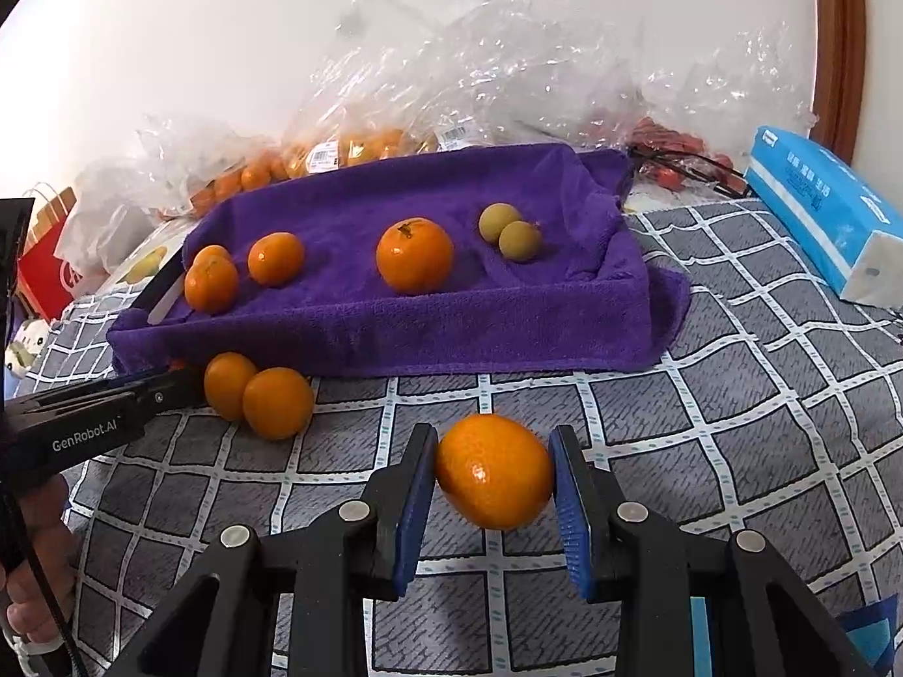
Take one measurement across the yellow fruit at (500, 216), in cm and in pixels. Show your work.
Real span ≈ 2.6 cm
Endpoints: (481, 236), (511, 205)
Apparent span = √((511 - 481)² + (236 - 205)²) = 43 px
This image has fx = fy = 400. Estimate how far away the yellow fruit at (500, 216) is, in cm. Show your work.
Distance from the camera = focal length · real span / apparent span = 400 · 2.6 / 43 = 24.2 cm
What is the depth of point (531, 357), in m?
0.171
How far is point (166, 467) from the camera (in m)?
0.145
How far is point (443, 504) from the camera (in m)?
0.130
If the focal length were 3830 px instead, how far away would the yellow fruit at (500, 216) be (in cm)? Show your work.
Distance from the camera = focal length · real span / apparent span = 3830 · 2.6 / 43 = 231.6 cm
